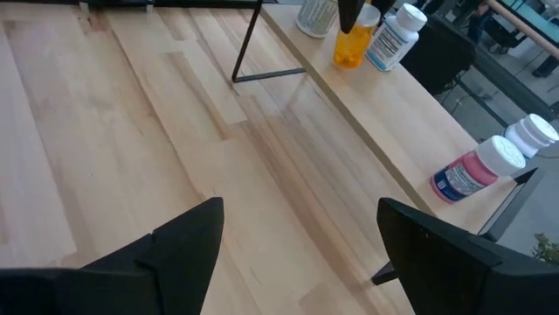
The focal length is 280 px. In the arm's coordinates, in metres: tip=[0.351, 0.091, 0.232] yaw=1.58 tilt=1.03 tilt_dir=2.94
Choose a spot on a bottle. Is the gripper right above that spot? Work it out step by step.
Bottle: pixel (495, 160)
Where the gripper would land: (209, 307)
Error right in the image: about 0.222 m
Error up in the image: about 0.108 m
Image right, in the arm's axes = (cos(yaw), sin(yaw)) = (cos(1.58), sin(1.58)) = (-0.009, 1.000)
Image up, in the arm's axes = (-sin(yaw), cos(yaw)) = (-1.000, -0.009)
Move = error right * image right + error up * image up = 0.222 * (-0.009, 1.000) + 0.108 * (-1.000, -0.009) = (-0.110, 0.221) m
Target = tip + move = (0.351, 0.091) + (-0.110, 0.221) = (0.241, 0.312) m
Distance to move = sqrt((-0.110)^2 + 0.221^2) = 0.247 m
Lined up (within 0.02 m)? 0.247 >= 0.02, so no
